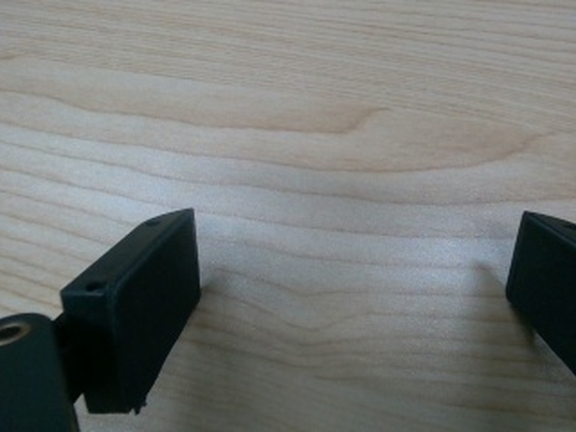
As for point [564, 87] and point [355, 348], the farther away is point [564, 87].
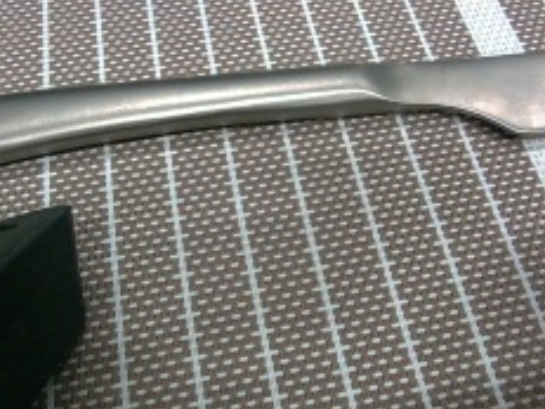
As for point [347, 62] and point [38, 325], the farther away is point [347, 62].
